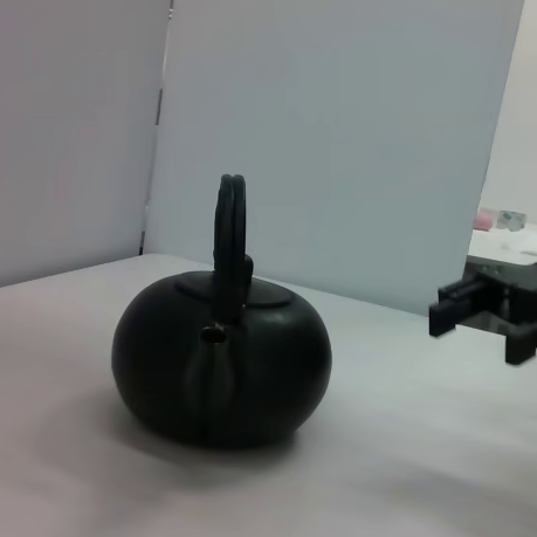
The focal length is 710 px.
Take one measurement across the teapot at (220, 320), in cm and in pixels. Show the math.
Physical size ~ 12.0 cm
Endpoints: (162, 278), (323, 395)
Size in pixels = sqrt((323 - 162)**2 + (395 - 278)**2) = 199 px
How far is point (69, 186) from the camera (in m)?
0.72
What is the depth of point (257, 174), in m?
0.85
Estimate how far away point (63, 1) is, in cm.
65.8
